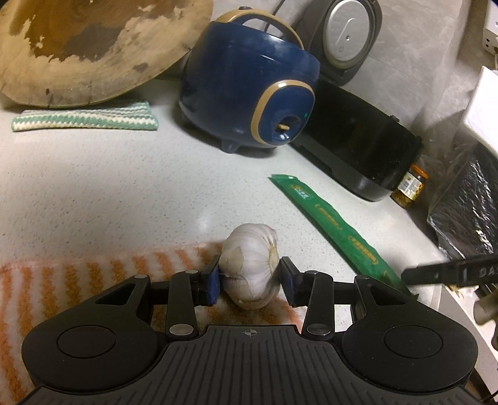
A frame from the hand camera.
Operator: Approaching the long green wrapper to sweep it over to the whole white papery garlic bulb: come at it from the left or right, in camera terms?
Robot: right
Operator: If you average the pixel positions of the whole white papery garlic bulb and the long green wrapper, is the result to the right or left of the long green wrapper?
Robot: left
Operator: Suppose a cable pulls the long green wrapper and the whole white papery garlic bulb toward the lens at the same speed. Does the long green wrapper arrive first?
Robot: no
